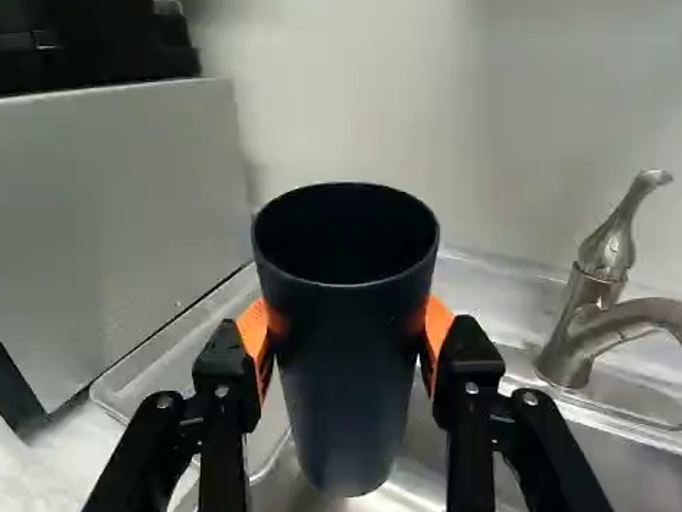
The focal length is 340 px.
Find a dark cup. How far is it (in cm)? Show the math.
Location: (345, 251)
Edges: (345, 183), (345, 495)
Span in the image = 495 - 183 = 312 px
Actual span ≈ 16.9 cm
Distance = focal length · actual span / span in the image = 340 · 16.9 / 312 = 18.4 cm
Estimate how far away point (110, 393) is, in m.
0.387
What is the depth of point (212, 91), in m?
0.450
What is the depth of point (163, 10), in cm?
42.1
